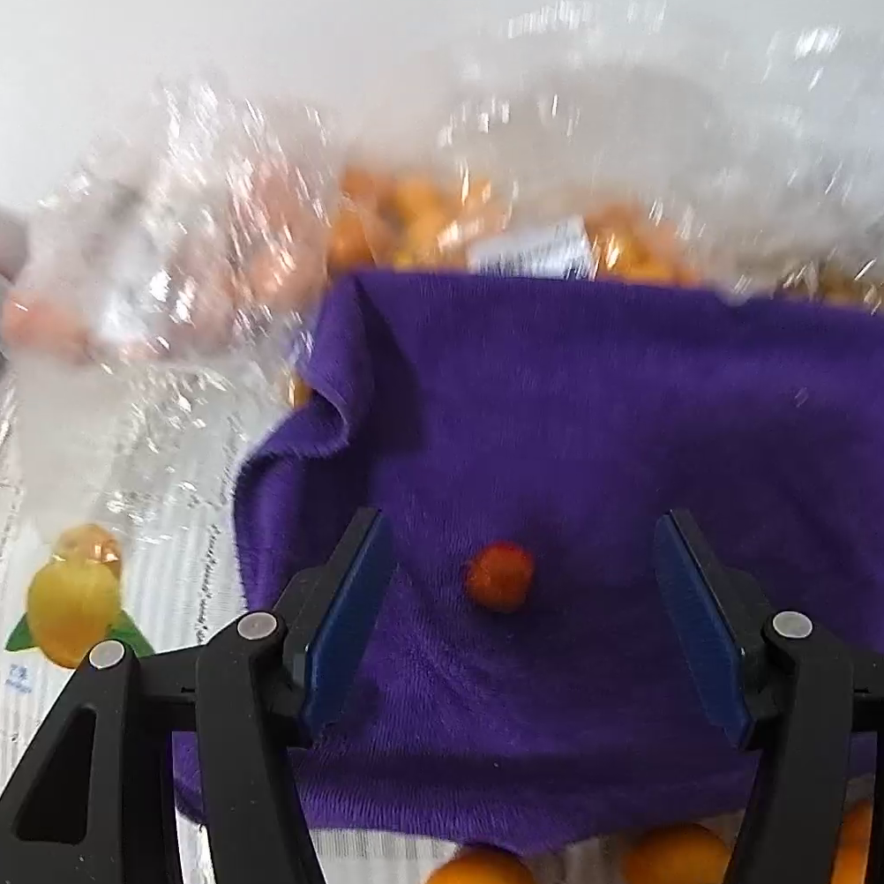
Q: Considering the gripper fingers open to 4.7 cm, is the small red fruit seen at [498, 573] too wide to fit between them?
A: Nope
Q: Right or left: which way would the purple towel seen at [621, 404] need to move to be horizontally centred in the frame?
A: Left
Q: What camera-frame translation would place the purple towel seen at [621, 404] exactly where the small red fruit seen at [498, 573] is (left/right, up/down, forward/back)?
A: Left 5 cm, down 5 cm and back 7 cm
